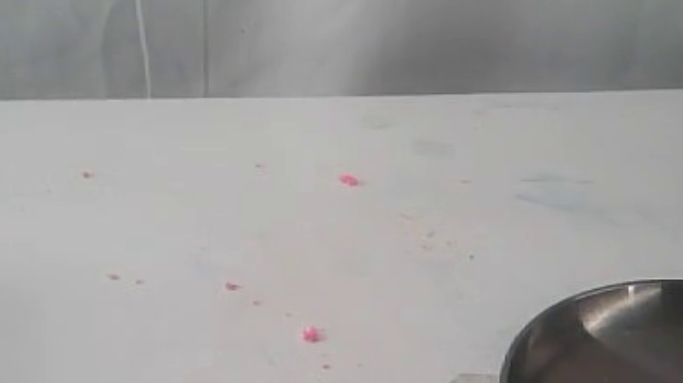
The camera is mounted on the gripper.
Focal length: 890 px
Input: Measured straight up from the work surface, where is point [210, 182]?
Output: Its height is 0.0 cm.
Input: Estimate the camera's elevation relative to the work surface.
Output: It's 25.0 cm up.
